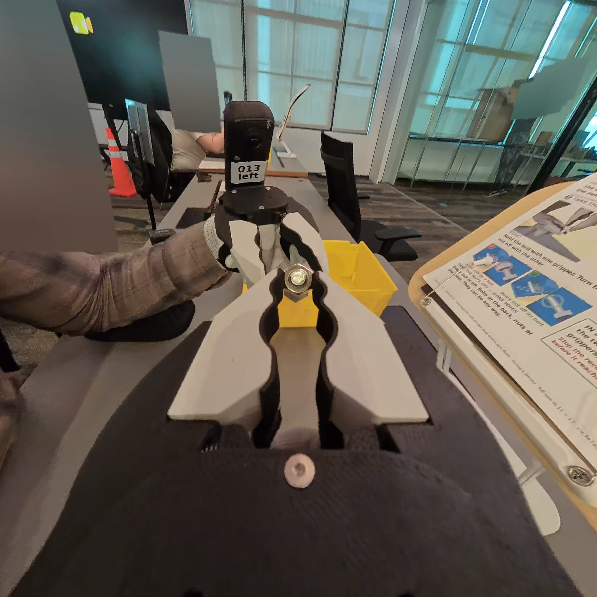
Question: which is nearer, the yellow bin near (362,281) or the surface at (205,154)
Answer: The yellow bin near (362,281), I think.

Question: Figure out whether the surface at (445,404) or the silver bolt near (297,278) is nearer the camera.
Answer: Closer: the surface at (445,404)

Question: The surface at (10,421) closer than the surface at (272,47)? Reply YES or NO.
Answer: YES.

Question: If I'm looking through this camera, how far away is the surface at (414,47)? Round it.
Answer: Depth: 13 feet.

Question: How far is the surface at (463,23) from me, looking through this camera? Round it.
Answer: About 13 feet from the camera.

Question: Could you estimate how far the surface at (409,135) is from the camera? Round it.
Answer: Approximately 15 feet.

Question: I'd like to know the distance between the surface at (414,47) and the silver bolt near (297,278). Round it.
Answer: Around 18 feet, point to point.

